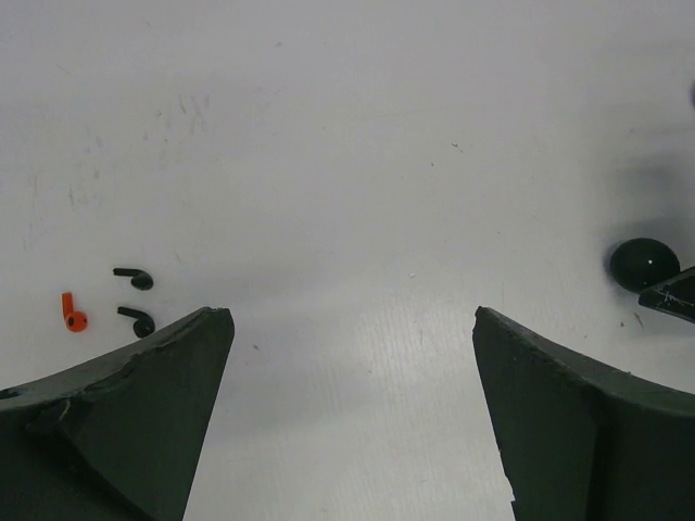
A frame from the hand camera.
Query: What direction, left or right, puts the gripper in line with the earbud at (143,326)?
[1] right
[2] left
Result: [2] left
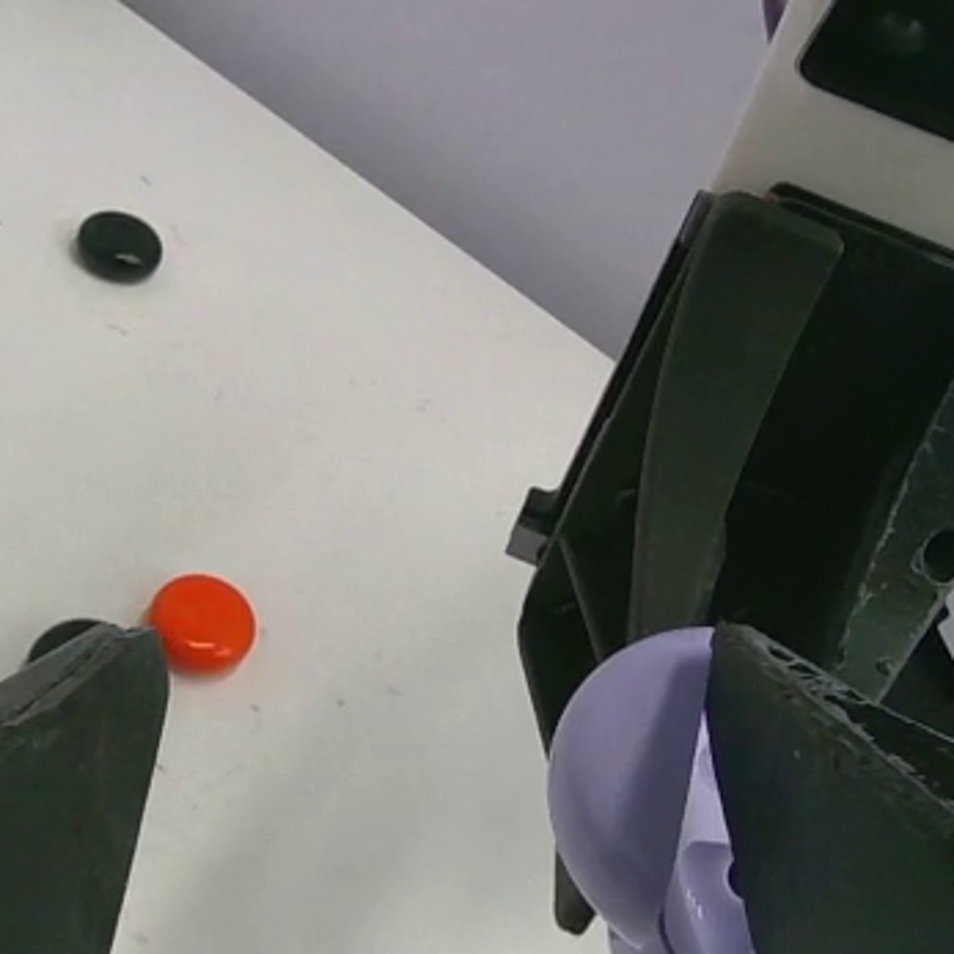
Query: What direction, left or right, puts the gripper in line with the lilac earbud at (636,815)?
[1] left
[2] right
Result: [2] right
